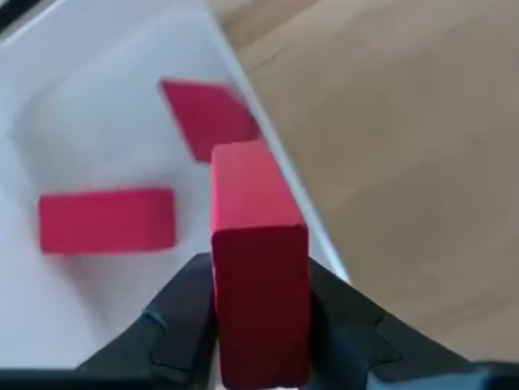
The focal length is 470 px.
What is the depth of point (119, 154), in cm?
25.6
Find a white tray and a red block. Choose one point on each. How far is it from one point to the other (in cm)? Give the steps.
White tray: at (31, 117), depth ≈ 27.2 cm
Red block: at (258, 226), depth ≈ 7.7 cm
Gap across the image ≈ 12.3 cm
Depth gap = 27.2 − 7.7 = 19.5 cm
Distance = √(gap across the image² + depth gap²) = √(12.3² + 19.5²) = 23.1 cm
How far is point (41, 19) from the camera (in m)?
0.216
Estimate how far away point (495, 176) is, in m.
0.197
